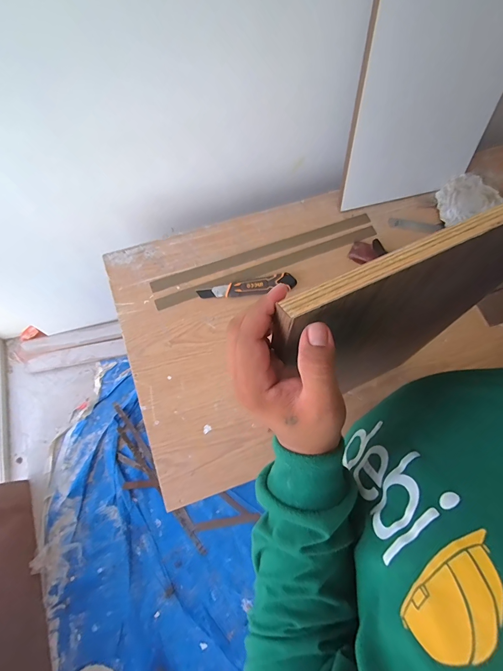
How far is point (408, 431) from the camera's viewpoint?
0.307 metres

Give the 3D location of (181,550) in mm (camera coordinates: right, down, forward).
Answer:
(-243, 743, 1202)

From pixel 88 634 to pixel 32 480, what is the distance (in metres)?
0.537

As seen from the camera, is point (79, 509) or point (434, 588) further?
point (79, 509)

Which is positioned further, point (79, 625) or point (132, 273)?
point (79, 625)

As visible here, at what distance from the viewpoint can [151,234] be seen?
1045 mm

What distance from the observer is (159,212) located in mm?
1017

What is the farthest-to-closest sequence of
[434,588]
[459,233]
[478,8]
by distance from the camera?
[478,8]
[459,233]
[434,588]

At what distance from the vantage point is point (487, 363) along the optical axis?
31.64 inches

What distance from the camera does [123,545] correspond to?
1.199 m

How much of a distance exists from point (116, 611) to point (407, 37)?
1799 millimetres

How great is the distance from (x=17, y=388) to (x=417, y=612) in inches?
61.68

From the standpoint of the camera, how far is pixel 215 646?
114.2cm

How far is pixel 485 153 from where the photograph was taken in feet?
3.288

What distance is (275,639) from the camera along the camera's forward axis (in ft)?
0.895

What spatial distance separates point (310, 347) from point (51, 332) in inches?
57.49

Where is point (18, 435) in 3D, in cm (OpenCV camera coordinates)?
(-88.5, 38.0, 131.7)

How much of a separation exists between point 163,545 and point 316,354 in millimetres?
1264

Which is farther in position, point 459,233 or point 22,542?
point 22,542

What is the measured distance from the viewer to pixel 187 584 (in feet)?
3.865

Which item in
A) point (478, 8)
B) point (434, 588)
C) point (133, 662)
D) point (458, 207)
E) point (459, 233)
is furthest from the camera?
point (133, 662)

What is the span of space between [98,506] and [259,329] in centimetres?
130.8

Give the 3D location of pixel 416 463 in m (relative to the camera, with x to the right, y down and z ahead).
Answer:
(0.129, 0.100, 0.271)
